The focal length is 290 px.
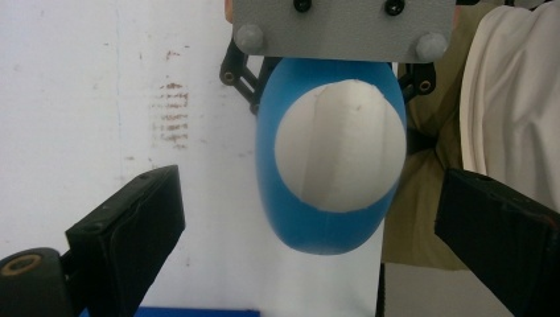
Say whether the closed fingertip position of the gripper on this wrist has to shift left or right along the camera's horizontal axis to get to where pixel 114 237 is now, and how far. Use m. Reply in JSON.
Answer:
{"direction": "left", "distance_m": 0.046}

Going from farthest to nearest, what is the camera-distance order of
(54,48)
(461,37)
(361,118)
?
(461,37) → (54,48) → (361,118)

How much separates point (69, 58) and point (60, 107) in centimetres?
5.5

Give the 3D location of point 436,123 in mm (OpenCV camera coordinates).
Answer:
(227, -51, 415)

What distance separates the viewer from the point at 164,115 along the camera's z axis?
0.31m

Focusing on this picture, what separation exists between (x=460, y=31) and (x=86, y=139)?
47.8 cm

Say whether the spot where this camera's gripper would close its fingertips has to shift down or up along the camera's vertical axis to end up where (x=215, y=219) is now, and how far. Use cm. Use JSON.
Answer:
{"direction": "down", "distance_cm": 6.2}

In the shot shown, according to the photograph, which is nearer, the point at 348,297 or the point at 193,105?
the point at 193,105

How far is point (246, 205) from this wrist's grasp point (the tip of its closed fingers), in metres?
0.22

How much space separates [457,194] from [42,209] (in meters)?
0.41

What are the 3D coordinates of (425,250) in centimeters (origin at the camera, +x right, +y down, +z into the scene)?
(20.6, 13.0, 40.5)

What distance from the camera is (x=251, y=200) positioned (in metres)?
0.32

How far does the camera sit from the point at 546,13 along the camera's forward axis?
0.34 meters

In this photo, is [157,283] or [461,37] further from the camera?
[461,37]

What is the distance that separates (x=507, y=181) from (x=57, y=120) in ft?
1.70

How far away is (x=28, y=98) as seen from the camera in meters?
0.32

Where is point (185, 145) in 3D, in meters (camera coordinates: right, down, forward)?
(-0.105, -0.014, 0.317)

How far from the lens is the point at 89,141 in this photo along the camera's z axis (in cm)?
32.0

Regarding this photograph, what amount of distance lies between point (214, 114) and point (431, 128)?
0.32 metres

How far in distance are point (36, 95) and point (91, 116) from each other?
6.6 centimetres

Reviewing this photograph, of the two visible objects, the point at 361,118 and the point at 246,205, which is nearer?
the point at 361,118

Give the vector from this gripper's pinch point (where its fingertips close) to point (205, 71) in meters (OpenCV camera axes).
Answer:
(-0.090, -0.101, 0.195)

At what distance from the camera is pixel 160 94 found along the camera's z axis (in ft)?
1.02

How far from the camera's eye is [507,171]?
1.077ft

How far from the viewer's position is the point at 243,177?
31.9 cm

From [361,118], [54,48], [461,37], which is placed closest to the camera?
[361,118]

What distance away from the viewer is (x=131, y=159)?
0.32 meters
